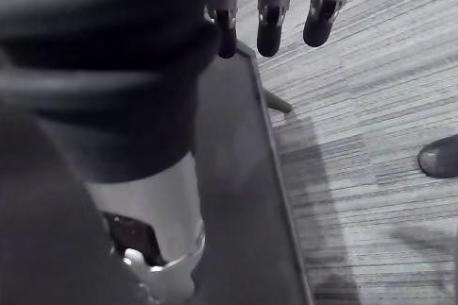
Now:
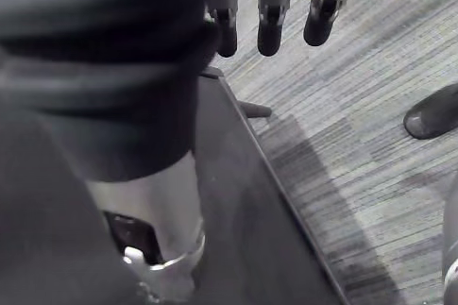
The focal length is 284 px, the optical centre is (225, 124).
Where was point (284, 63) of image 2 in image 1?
[317, 67]
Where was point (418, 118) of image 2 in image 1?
[434, 155]
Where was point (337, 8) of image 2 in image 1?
on the gripper
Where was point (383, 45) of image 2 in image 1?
[421, 74]
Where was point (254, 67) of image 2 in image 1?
[286, 62]
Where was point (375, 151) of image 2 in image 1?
[381, 175]
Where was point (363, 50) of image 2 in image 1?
[398, 74]
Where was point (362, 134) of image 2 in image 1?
[373, 155]
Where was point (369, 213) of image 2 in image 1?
[357, 232]
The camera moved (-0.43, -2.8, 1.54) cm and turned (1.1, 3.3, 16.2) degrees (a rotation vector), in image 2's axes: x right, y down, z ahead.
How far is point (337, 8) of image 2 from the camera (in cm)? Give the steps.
In image 1: it moves with the camera, so can't triangulate
Depth ≈ 13.3 cm
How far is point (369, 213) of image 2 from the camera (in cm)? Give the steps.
In image 1: (357, 232)
Lens distortion: small
With the camera's turn undone = (357, 232) rotated by (-1.1, -3.3, -16.2) degrees = (363, 197)
Shift in y = 197 - 213 = -16 px
Pixels from centre = 197 - 124 = 73 px
Depth = (focal length * move down - pixels from centre * move ahead) / shift = (284 * (-2.8) - 73 * 1.54) / (-16) = (-795.2 - 112.42) / (-16) = -907.62 / (-16) = 56.7 cm
